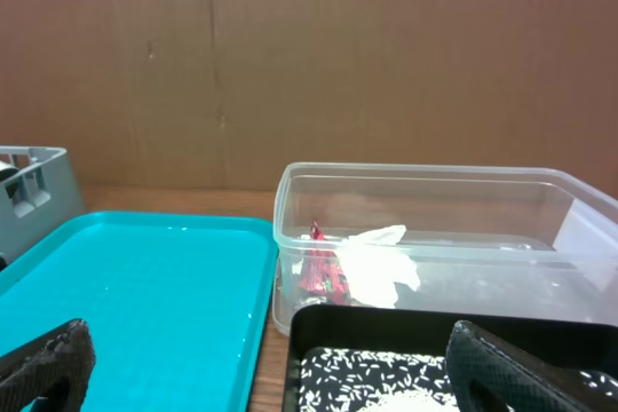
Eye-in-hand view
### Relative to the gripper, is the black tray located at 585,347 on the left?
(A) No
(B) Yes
A

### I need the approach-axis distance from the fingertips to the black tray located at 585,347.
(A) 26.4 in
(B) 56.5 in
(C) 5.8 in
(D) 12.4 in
C

